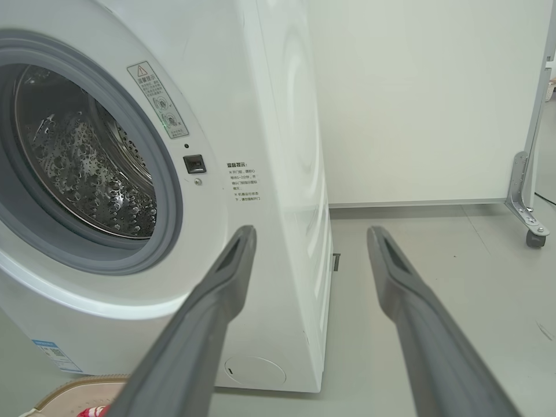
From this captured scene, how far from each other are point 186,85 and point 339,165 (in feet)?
2.26

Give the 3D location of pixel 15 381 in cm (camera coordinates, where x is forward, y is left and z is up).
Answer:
(63.5, 58.3, -38.3)

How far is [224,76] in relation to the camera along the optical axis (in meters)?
0.25

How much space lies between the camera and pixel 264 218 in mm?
311

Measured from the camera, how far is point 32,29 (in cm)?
27.1

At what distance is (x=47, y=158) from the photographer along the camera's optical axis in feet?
1.59

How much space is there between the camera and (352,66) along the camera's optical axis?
740 millimetres

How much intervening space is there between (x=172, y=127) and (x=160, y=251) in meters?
0.17

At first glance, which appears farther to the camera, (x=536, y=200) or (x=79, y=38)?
(x=536, y=200)

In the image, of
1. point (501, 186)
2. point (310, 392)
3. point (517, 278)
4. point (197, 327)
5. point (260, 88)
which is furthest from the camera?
point (501, 186)

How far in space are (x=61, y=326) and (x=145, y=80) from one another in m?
0.47

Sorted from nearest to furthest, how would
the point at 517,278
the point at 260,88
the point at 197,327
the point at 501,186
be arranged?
1. the point at 197,327
2. the point at 260,88
3. the point at 517,278
4. the point at 501,186

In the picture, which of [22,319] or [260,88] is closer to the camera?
[260,88]

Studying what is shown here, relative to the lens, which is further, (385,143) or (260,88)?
(385,143)

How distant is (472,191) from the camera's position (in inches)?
32.84

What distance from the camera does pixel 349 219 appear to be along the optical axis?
0.99 meters

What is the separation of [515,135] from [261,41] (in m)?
0.83

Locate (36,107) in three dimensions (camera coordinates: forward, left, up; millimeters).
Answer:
(447, 370, 155)

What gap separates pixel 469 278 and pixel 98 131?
899 millimetres

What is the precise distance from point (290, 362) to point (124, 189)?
47.0 centimetres

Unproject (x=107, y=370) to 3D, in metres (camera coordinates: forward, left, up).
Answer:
(0.562, 0.330, -0.315)

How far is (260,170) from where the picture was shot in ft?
0.93

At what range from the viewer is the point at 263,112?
25.9 cm
